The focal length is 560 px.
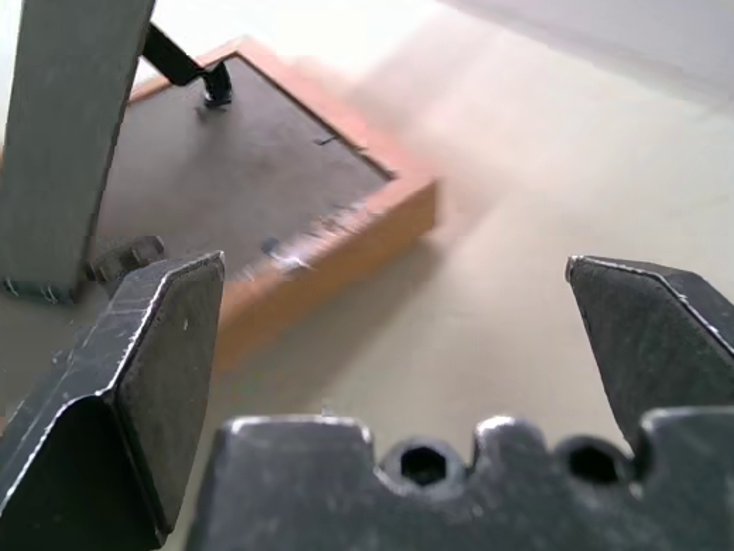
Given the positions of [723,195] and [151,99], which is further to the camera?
[151,99]

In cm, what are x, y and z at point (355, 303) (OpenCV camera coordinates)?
(-0.4, 0.8, 16.8)

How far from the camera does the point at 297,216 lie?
164 millimetres

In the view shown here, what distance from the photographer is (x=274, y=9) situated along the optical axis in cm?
27.0

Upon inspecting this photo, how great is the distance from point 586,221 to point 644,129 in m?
0.04

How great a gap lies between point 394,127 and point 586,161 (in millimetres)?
69

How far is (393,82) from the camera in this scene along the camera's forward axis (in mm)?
221

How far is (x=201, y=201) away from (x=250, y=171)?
0.02m

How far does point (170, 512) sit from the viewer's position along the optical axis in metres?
0.07

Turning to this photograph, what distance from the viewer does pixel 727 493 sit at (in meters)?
0.05

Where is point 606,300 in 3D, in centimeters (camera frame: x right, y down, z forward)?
(3.9, 0.4, 9.2)

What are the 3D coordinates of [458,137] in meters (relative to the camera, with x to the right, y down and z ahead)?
(0.032, -0.048, 0.194)

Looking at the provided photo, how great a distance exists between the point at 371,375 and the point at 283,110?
100mm

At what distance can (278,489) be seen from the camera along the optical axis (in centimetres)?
5.1

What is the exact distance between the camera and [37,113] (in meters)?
0.15

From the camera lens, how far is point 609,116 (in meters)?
0.18

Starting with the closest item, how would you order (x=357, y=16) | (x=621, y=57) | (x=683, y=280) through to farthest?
(x=683, y=280) → (x=621, y=57) → (x=357, y=16)

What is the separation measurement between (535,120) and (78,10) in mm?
143

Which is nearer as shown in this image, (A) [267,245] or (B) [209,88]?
(A) [267,245]

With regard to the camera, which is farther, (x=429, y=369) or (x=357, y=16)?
(x=357, y=16)

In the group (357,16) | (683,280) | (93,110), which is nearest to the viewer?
(683,280)

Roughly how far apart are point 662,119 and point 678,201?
0.03 m

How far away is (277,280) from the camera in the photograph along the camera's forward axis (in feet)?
0.49
